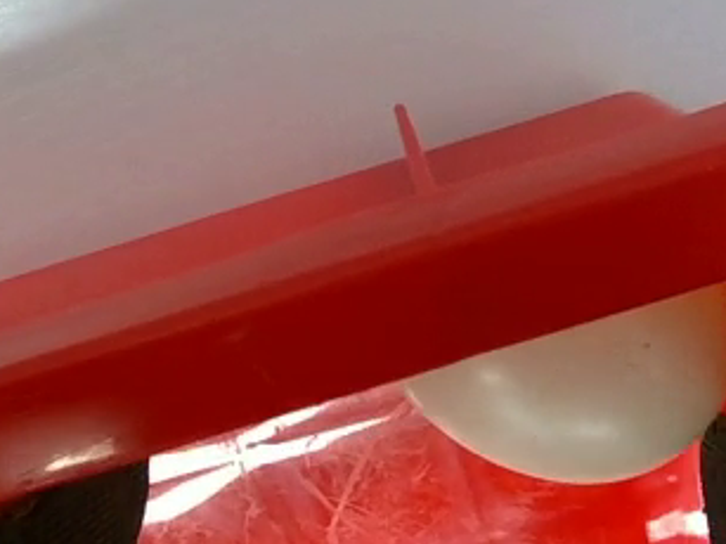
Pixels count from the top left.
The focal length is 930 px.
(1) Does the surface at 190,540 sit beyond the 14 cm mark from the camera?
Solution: yep
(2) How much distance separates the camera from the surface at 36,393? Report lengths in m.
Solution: 0.097
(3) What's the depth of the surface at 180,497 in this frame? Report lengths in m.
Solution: 0.194
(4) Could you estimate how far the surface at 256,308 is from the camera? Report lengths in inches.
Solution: 3.7
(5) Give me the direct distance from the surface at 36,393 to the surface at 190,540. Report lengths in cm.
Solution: 11.0
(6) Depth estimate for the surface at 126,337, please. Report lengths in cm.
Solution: 9.5
